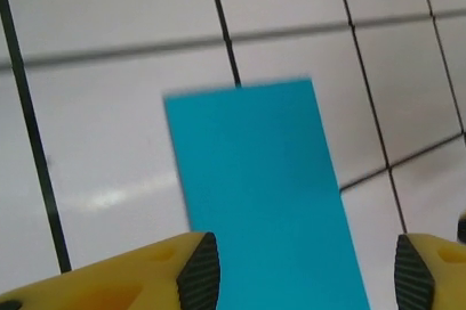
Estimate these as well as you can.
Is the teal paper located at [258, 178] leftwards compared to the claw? Yes.
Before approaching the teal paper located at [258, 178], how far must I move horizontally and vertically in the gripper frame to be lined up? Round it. 2 centimetres to the left, then 8 centimetres down.
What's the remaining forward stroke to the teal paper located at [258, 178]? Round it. 13 centimetres.
